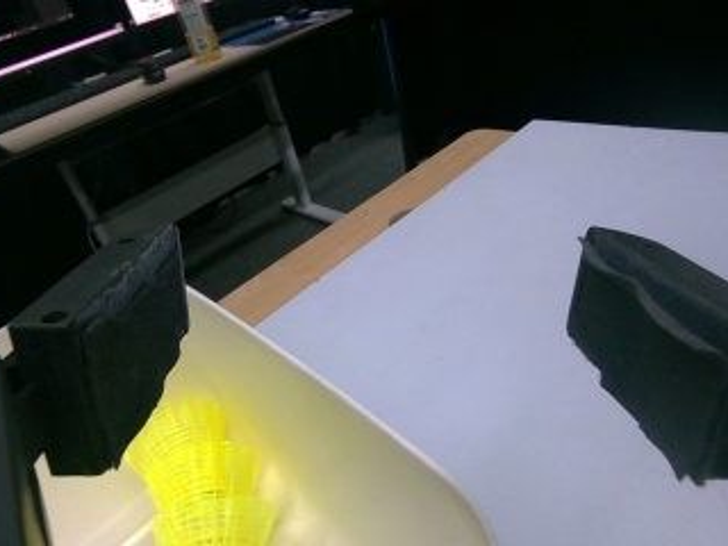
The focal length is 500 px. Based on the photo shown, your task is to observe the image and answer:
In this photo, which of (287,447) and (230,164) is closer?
(287,447)

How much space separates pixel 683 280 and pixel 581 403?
260 millimetres

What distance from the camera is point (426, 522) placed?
0.154 m

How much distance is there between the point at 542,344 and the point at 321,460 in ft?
0.669

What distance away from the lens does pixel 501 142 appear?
27.36 inches

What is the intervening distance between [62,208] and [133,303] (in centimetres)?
163.4

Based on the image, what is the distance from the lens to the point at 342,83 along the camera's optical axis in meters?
2.523

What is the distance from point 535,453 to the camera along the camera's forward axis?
0.950 ft

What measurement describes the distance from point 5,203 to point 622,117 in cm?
158.0

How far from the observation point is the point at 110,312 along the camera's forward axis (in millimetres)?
73

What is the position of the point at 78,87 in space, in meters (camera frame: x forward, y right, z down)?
(1.359, -0.811, -0.526)

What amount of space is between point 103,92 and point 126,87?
0.223 ft

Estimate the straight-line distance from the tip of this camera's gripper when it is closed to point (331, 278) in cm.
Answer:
36.8

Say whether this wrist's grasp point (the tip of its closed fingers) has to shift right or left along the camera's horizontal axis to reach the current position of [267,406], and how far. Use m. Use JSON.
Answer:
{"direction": "left", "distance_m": 0.052}

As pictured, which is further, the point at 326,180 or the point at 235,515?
the point at 326,180

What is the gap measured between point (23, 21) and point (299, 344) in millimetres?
1471

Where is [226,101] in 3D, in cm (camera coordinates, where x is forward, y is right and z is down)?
(183.2, -51.8, -64.5)

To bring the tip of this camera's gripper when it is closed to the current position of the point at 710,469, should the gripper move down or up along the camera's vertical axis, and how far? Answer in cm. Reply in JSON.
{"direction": "down", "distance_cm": 2.6}

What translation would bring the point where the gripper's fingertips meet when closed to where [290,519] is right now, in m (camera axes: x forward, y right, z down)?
(0.168, -0.048, 0.140)

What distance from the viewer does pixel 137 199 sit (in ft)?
5.279

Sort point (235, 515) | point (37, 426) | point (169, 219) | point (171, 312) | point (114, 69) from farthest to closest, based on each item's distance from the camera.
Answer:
point (169, 219) → point (114, 69) → point (235, 515) → point (171, 312) → point (37, 426)

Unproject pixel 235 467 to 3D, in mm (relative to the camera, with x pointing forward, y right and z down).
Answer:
(273, -72, 109)

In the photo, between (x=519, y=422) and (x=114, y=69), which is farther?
(x=114, y=69)

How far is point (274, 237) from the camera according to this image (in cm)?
192.7

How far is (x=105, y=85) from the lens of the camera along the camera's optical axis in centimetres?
130.8

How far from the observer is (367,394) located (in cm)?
35.1

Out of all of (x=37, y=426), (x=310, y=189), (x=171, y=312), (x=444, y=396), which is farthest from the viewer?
(x=310, y=189)
